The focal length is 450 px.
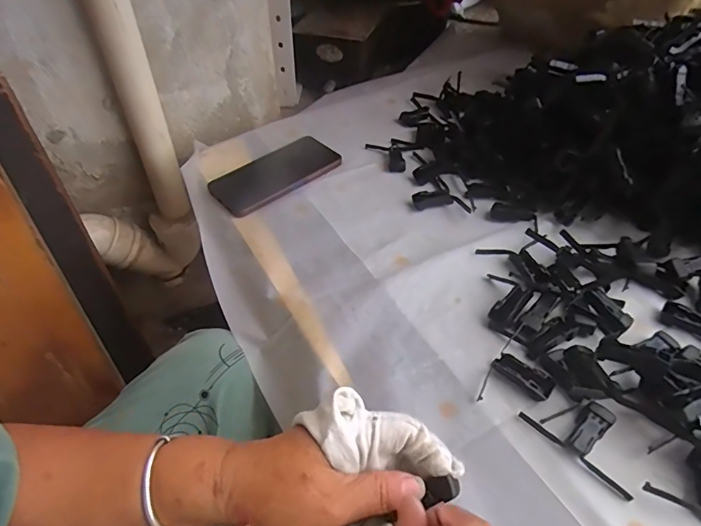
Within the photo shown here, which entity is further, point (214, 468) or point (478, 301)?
point (478, 301)

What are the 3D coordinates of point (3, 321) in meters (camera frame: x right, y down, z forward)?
(-0.494, 0.083, 0.617)

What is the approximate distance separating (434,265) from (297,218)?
0.552ft

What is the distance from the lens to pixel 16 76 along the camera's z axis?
0.536 metres

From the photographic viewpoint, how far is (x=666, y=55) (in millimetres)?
483

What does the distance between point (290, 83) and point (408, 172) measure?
305mm

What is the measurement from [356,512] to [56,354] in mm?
634

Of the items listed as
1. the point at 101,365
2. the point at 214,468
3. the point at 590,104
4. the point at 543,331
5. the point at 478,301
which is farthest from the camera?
the point at 101,365

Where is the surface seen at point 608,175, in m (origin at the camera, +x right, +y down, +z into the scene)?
(0.261, -0.089, 0.472)

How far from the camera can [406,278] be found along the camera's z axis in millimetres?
447

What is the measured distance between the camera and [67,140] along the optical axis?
2.020 ft

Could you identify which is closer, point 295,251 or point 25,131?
point 295,251

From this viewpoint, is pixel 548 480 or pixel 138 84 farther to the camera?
pixel 138 84

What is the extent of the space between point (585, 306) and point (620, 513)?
0.577 ft

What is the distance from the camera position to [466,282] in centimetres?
45.7

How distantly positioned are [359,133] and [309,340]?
0.346 m

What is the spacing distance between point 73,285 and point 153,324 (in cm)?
25.9

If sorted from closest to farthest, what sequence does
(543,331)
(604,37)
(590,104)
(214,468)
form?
(214,468) → (543,331) → (590,104) → (604,37)

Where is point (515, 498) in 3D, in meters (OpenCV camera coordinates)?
(0.116, 0.166, 0.325)

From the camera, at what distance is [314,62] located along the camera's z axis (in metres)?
0.771

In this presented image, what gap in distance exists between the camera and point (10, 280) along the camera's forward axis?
59.1 cm

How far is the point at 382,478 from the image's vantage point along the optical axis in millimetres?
253

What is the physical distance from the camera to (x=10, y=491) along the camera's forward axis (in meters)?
0.245
